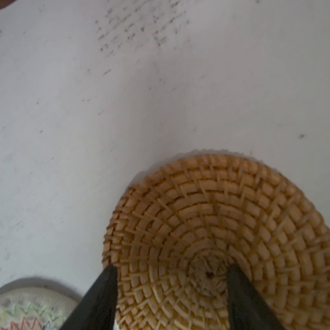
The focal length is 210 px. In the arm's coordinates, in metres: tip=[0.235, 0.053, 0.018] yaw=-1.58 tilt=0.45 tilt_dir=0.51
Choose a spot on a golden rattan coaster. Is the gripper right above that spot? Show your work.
Golden rattan coaster: pixel (248, 212)
Spot straight below the gripper: (172, 267)
Offset right in the picture ≈ 0.034 m
Offset up in the picture ≈ 0.026 m
Picture right, in the arm's axes = (cos(yaw), sin(yaw)) = (cos(-1.58), sin(-1.58)) = (-0.009, -1.000)
Picture up, in the arm's axes = (-sin(yaw), cos(yaw)) = (1.000, -0.009)
Move = offset right · picture right + offset up · picture up = 0.034 · (-0.009, -1.000) + 0.026 · (1.000, -0.009) = (0.026, -0.034) m
Goal = tip + move = (0.235, 0.053) + (0.026, -0.034) = (0.261, 0.019) m
Distance to move = √(0.026² + (-0.034)²) = 0.043 m
Lined up (within 0.02 m)? 0.043 ≥ 0.02, so no
